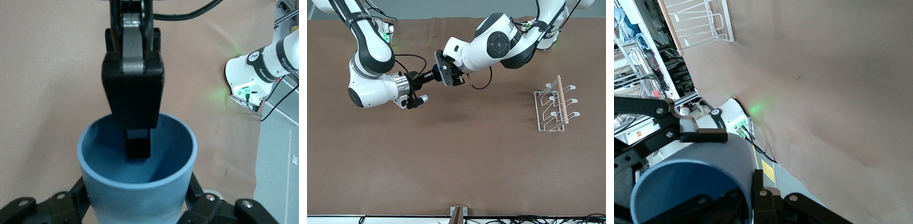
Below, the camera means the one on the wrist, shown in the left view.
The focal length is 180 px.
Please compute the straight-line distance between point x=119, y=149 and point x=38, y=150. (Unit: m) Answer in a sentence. The straight-line distance between point x=119, y=149 and point x=38, y=150 is 0.326 m.
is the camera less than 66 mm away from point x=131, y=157 no
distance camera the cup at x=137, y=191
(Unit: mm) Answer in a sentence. From the viewpoint of this photo, the cup at x=137, y=191 is 84 mm away.
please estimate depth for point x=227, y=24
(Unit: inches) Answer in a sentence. From where the picture was taken, point x=227, y=24 is about 30.3 in away.
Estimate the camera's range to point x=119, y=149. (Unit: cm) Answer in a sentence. From the lens, point x=119, y=149 is about 14.8 cm away.
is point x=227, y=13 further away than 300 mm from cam yes
